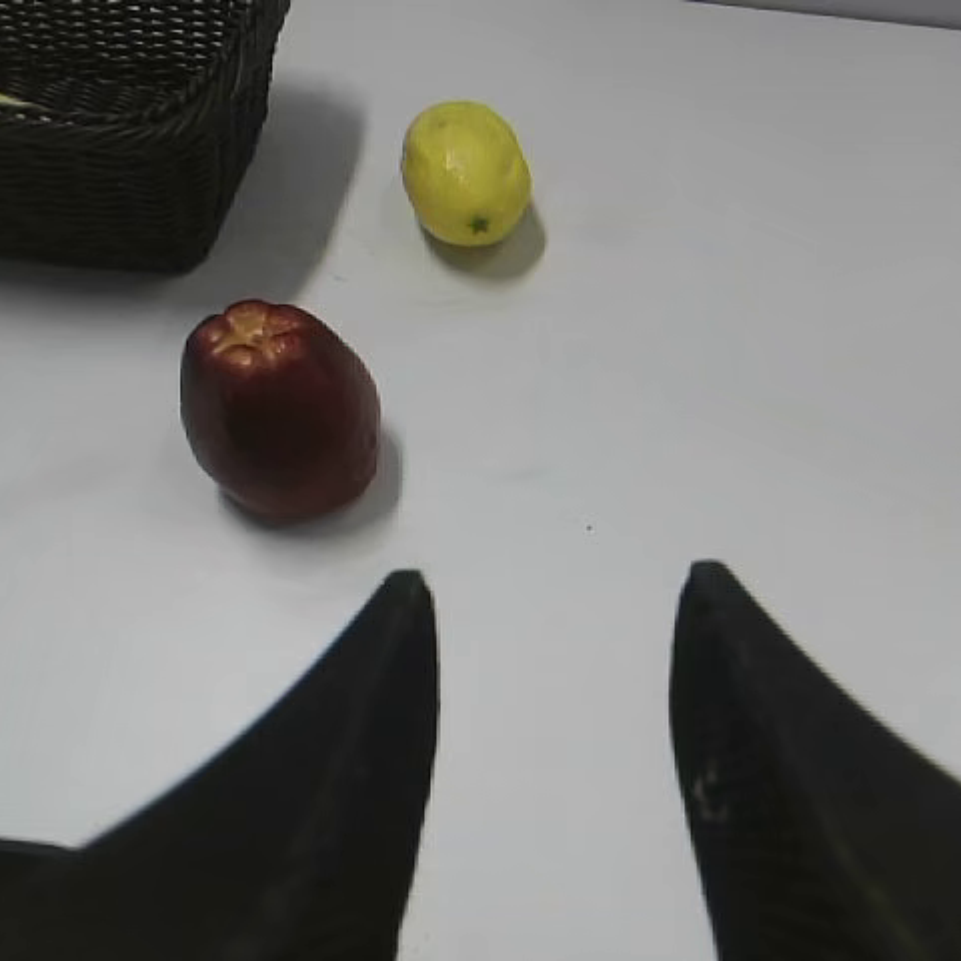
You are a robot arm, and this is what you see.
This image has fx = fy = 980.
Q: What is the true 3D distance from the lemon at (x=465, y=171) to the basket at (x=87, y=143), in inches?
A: Somewhere around 5.6 inches.
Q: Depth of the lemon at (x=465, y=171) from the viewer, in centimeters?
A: It's about 41.3 centimeters away.
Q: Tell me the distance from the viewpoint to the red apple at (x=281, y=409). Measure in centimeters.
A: Around 31.8 centimeters.
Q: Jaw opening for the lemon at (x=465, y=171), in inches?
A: Something like 2.1 inches.
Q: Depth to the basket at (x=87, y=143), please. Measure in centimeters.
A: Approximately 36.9 centimeters.
